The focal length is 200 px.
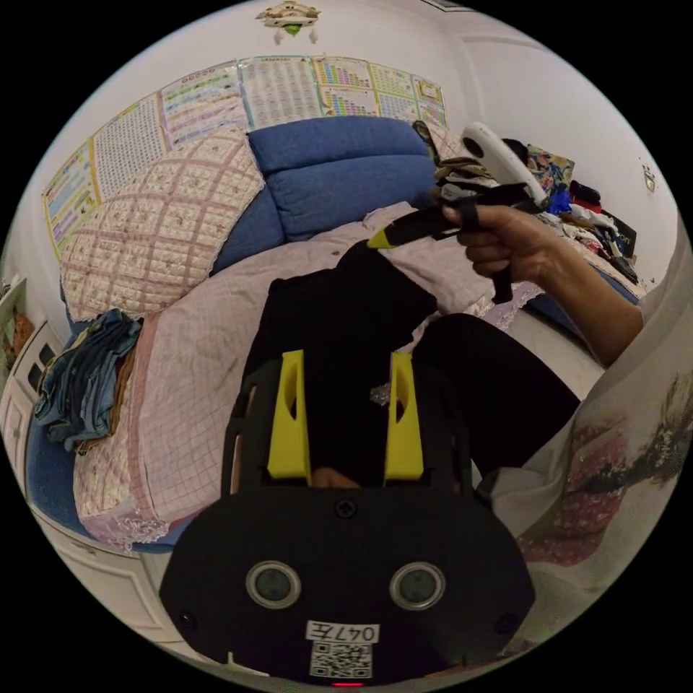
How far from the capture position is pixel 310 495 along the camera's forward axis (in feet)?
0.16

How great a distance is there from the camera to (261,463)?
0.209 feet

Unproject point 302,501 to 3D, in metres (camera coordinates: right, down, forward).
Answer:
(-0.014, 0.042, 0.048)

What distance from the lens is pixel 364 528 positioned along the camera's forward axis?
0.04m

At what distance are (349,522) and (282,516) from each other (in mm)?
19

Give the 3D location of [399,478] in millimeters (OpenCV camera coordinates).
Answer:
(17, 43, 62)

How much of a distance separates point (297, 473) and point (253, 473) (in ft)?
0.05

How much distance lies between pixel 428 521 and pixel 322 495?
0.03 m

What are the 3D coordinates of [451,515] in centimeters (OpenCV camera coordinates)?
(2.9, 4.7, 4.3)

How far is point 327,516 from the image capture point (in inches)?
1.77

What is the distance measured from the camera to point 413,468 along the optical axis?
63mm

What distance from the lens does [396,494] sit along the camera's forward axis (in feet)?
0.16

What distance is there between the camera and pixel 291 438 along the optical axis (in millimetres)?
72

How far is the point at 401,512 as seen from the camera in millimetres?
45

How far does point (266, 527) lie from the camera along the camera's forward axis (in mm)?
41

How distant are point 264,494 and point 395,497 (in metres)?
0.04
